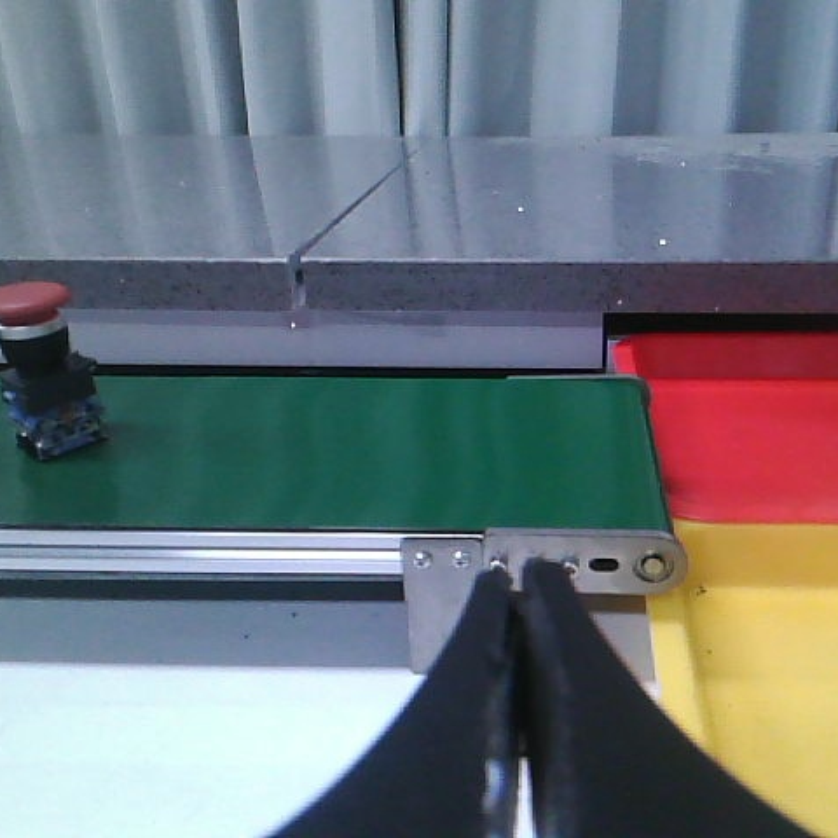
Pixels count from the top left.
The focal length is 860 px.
Which direction in the picture, right or left, would the red button at [20, 304] travel if it were pushed directly away from the gripper?
left
Suppose two copies of the red button at [20, 304] slid sideways at the same speed in opposite directions. Which way, left or right, is the one that exits the photo last going?
right
